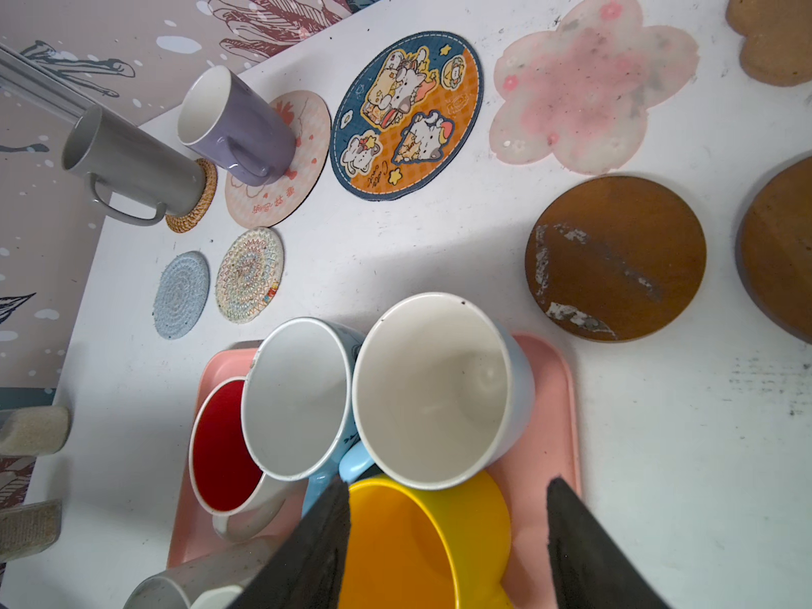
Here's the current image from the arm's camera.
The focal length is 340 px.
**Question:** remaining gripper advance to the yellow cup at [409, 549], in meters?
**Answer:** 0.072 m

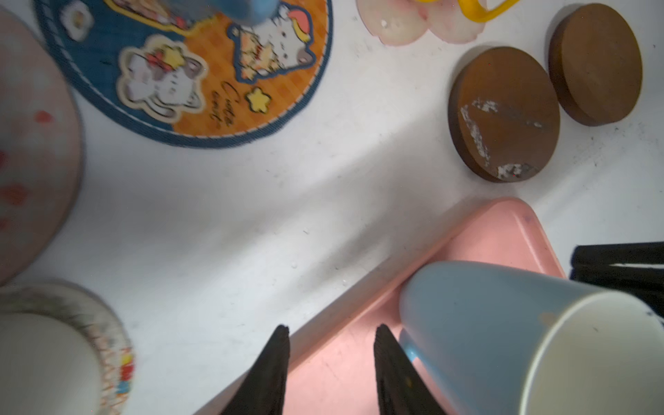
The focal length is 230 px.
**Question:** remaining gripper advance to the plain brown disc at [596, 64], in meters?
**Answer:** 0.193 m

